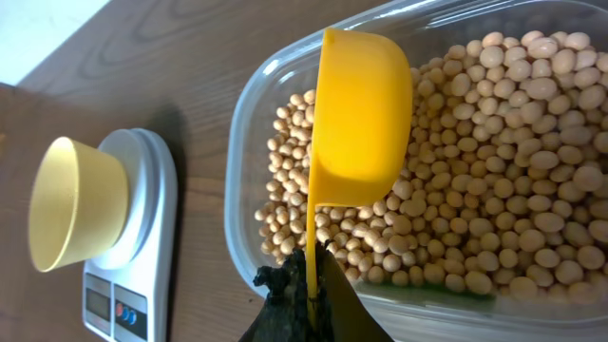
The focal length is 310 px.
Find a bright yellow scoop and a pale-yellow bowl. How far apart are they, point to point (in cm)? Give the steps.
Bright yellow scoop: pixel (364, 86), depth ≈ 9.4 cm
Pale-yellow bowl: pixel (79, 203), depth ≈ 23.9 cm
Offset across the image ≈ 19.9 cm
Depth offset = 23.9 - 9.4 = 14.5 cm
Distance = √(offset across the image² + depth offset²) = √(19.9² + 14.5²) = 24.6 cm
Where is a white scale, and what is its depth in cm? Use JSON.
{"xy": [125, 276], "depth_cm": 29.7}
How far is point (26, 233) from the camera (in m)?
0.58
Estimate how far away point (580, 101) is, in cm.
9.5
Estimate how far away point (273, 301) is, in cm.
6.5
